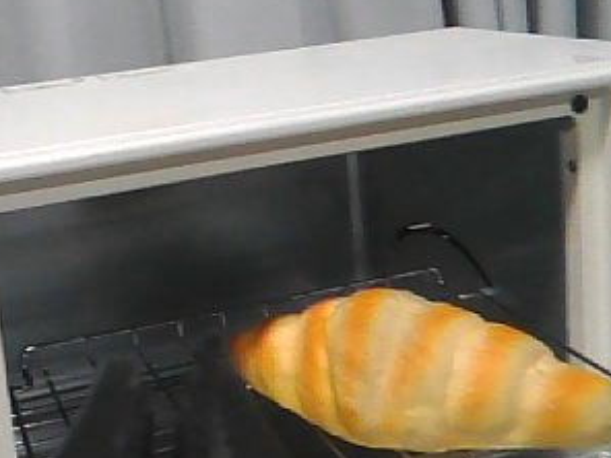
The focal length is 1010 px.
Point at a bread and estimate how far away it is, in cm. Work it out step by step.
Location: (391, 368)
Opposite edges: (420, 451), (434, 301)
Apparent size = √((434 − 420)² + (451 − 301)²) = 151 px
Real size ≈ 5.8 cm
Depth = focal length × real size ÷ apparent size = 1010 × 5.8 ÷ 151 = 38.8 cm
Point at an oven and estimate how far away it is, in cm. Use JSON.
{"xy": [537, 182], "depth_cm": 47.8}
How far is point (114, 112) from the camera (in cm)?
43.1
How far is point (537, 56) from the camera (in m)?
0.473
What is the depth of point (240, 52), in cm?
74.2
